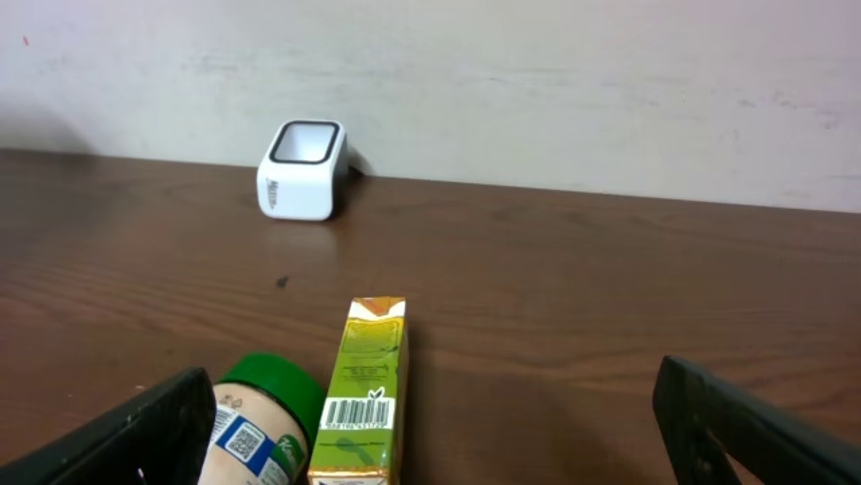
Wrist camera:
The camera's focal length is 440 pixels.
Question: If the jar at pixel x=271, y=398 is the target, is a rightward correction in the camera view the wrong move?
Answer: yes

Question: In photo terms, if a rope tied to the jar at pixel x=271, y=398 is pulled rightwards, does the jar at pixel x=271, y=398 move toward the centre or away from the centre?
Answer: toward the centre

